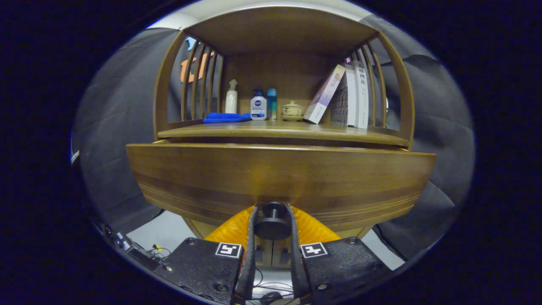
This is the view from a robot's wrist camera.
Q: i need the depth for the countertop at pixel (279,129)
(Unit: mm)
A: 189 mm
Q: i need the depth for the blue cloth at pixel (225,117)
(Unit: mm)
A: 398 mm
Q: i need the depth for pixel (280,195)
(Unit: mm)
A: 149 mm
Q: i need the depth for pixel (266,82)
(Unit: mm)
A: 487 mm
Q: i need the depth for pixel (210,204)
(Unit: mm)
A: 163 mm
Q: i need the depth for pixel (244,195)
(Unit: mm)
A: 152 mm
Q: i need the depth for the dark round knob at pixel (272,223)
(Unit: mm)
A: 102 mm
